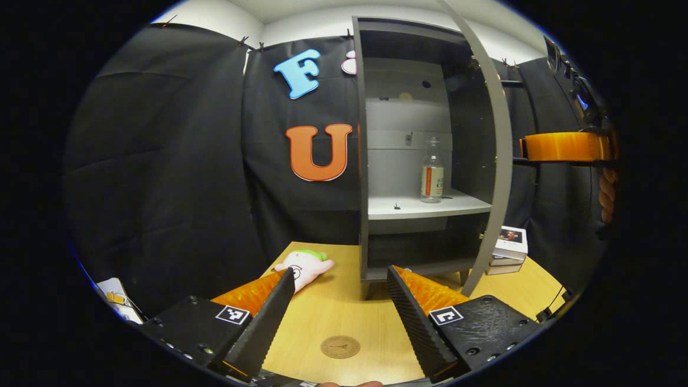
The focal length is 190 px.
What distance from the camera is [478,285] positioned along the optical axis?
0.430 m

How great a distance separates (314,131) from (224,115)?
1.576 ft

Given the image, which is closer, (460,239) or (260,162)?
(460,239)

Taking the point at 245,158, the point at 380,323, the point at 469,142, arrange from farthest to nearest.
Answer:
the point at 245,158 > the point at 469,142 > the point at 380,323

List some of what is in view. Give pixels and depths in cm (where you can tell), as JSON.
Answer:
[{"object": "cabinet door", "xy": [497, 151]}, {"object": "grey cabinet", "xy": [366, 151], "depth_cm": 37.5}, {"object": "round brown coaster", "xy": [340, 347]}, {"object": "wooden table", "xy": [348, 310], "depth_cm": 44.8}, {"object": "clear bottle", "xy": [432, 172]}]

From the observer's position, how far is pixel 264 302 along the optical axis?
0.088 metres

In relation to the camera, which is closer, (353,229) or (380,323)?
(380,323)

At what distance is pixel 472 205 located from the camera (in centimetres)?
40.9

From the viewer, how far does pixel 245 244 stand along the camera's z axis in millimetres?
850

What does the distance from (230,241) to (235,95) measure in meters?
0.854

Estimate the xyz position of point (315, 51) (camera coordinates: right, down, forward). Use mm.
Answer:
(-171, -909, 750)

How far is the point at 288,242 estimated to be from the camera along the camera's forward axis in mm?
940

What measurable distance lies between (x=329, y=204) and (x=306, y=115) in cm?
50.8

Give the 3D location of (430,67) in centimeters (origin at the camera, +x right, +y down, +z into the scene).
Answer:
(36.6, -60.6, 54.6)

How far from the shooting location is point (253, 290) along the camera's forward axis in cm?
10.0

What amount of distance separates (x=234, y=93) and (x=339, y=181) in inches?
30.93

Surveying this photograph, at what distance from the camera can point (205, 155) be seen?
0.653 m

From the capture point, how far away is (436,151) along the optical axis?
1.527ft
